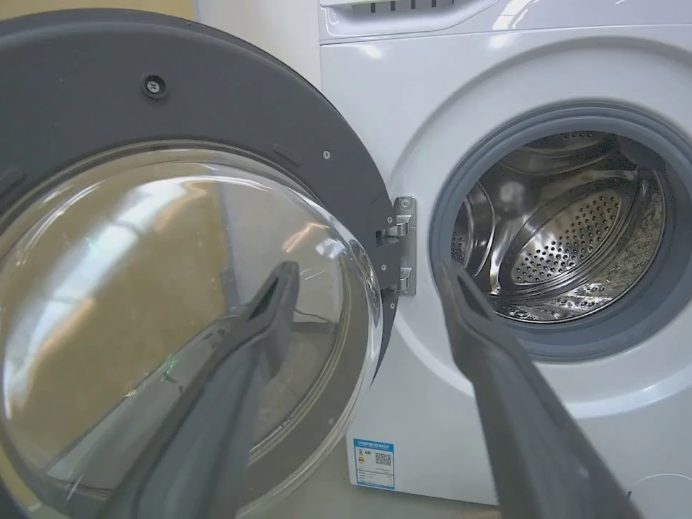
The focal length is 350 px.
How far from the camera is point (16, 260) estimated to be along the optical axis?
201mm

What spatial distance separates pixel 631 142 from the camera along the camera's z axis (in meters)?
0.383

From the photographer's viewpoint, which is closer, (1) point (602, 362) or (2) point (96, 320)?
(2) point (96, 320)

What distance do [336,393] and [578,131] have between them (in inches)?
15.18

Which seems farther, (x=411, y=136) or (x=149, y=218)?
(x=411, y=136)

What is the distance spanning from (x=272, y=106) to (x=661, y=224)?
48.6 cm

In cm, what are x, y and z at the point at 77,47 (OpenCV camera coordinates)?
(-15.9, -12.5, 20.9)

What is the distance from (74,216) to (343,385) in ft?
0.785

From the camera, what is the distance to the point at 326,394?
336mm

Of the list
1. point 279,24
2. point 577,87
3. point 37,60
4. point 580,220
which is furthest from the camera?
point 580,220

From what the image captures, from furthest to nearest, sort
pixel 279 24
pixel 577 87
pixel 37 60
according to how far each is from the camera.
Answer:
pixel 279 24
pixel 577 87
pixel 37 60

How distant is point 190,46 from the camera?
0.795ft

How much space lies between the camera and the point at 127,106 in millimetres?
233

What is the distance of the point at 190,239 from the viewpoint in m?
0.245

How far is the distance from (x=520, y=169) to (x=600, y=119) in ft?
1.194

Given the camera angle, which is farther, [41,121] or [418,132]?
[418,132]

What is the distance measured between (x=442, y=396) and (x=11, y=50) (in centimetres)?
56.1

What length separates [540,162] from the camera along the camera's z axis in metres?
0.694

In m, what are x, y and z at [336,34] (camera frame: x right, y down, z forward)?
(-0.012, -0.262, 0.402)

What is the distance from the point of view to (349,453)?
24.21 inches

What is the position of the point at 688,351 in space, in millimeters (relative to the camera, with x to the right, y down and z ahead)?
(447, 122, 417)

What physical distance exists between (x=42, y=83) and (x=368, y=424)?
56.8 cm

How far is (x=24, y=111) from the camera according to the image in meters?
0.203
